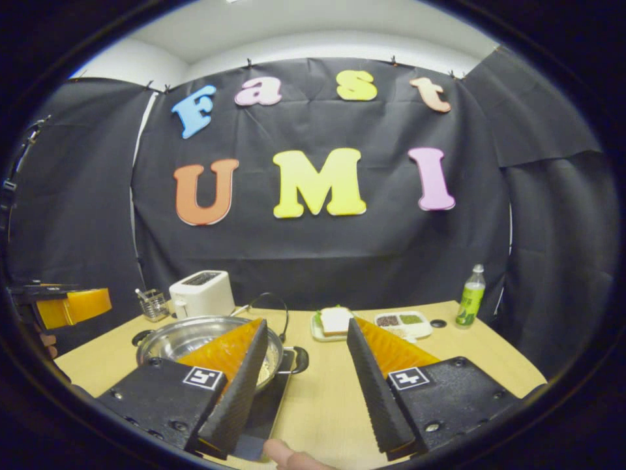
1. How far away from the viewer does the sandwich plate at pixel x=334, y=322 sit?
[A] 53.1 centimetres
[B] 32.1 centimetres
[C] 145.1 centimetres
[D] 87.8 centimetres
[A] 53.1 centimetres
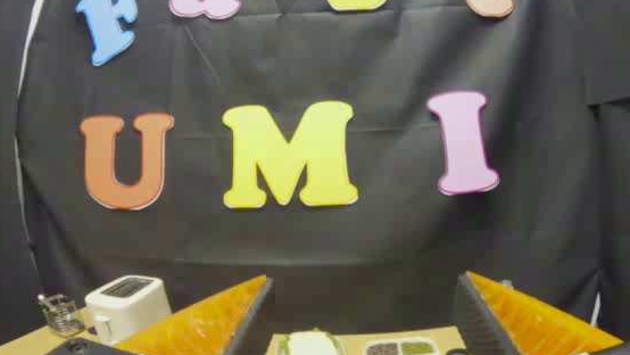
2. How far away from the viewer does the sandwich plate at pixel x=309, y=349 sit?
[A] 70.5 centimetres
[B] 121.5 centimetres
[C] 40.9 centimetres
[A] 70.5 centimetres
